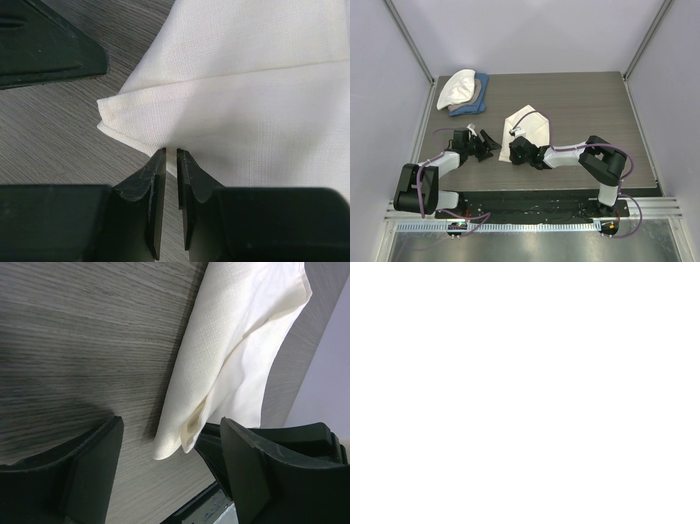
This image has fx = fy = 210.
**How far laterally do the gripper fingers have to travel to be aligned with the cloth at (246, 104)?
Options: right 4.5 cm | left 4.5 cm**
right 4.5 cm

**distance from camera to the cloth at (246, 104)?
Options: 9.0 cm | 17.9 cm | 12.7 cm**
12.7 cm

